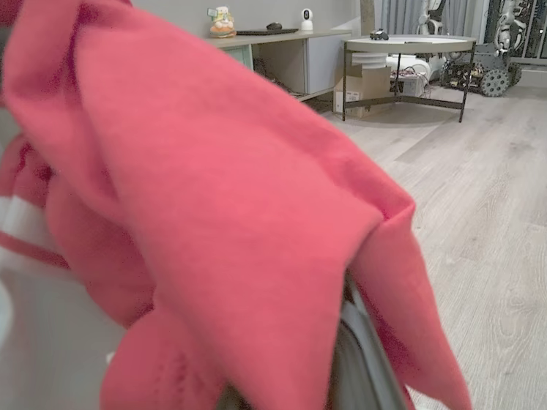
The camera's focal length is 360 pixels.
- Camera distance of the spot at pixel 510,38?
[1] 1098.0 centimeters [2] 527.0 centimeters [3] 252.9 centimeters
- 3
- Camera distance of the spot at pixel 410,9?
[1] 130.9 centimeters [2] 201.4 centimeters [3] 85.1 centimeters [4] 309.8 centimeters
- 4
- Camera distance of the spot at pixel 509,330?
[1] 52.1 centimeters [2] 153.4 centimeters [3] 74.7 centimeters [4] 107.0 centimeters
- 3
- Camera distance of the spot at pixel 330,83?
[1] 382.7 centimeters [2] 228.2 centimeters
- 2
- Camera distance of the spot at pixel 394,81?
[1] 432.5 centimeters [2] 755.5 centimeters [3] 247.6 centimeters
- 3
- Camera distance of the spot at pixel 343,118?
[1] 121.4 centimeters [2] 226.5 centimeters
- 2
